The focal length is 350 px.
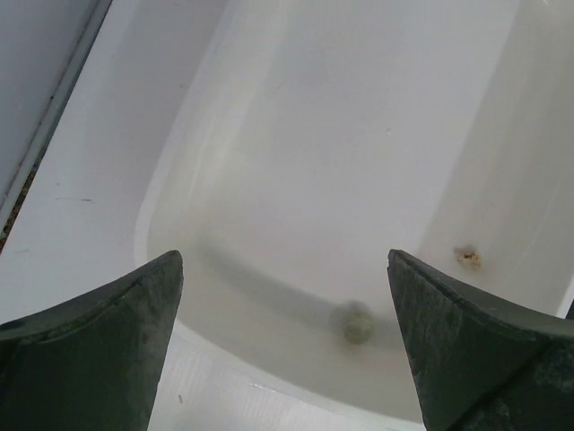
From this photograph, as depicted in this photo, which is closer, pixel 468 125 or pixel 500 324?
pixel 500 324

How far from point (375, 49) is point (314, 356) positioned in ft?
0.980

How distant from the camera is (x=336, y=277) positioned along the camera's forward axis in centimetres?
33.7

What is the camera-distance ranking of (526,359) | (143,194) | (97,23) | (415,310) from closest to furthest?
(526,359) < (415,310) < (143,194) < (97,23)

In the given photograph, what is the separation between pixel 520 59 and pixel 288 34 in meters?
0.247

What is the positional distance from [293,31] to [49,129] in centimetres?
26.5

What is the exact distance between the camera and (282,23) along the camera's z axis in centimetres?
33.2

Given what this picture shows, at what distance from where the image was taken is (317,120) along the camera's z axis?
1.102 feet

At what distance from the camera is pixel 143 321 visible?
110 mm

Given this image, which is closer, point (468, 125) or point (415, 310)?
point (415, 310)

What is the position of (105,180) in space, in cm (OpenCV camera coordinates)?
(-16.5, -3.2, 31.1)

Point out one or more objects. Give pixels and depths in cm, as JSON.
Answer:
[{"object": "tub", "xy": [108, 206], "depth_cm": 31.1}]

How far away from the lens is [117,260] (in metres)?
0.312

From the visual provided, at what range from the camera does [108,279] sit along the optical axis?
311 mm

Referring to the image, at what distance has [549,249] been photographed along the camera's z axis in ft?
0.982

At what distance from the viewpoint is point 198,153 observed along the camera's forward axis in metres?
0.303

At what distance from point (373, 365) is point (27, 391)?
31.0 cm

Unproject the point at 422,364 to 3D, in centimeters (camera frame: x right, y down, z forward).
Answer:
(4.3, 4.7, 11.1)
